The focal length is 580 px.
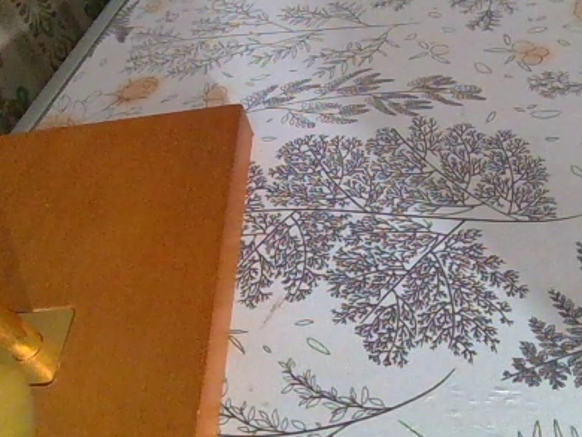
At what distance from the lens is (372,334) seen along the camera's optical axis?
0.18m

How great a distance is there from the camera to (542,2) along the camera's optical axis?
10.67 inches

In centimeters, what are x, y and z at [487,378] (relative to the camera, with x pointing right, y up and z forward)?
(5.6, -4.5, 16.7)

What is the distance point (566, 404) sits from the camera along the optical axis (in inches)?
6.22

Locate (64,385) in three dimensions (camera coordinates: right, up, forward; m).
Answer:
(-0.066, -0.048, 0.175)

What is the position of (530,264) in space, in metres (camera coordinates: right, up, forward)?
(0.077, -0.015, 0.186)

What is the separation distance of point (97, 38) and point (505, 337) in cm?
29.2

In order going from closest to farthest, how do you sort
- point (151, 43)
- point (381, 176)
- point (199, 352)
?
point (199, 352), point (381, 176), point (151, 43)

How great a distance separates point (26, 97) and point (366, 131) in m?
0.26

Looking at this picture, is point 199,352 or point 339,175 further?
point 339,175

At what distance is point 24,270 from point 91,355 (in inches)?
1.90

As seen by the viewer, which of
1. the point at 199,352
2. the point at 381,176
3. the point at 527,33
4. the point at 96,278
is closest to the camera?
the point at 199,352

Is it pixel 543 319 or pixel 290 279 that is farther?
pixel 290 279

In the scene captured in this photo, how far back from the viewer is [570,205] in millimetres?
196

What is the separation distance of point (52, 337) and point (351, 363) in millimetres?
93

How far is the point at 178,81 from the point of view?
0.953ft

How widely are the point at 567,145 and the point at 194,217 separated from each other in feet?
0.46

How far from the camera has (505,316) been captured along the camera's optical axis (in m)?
0.18

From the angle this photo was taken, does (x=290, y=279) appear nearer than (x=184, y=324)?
No

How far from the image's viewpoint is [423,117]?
238 millimetres

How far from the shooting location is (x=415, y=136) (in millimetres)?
232

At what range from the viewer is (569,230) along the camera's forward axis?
191mm

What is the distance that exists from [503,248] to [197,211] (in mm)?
106
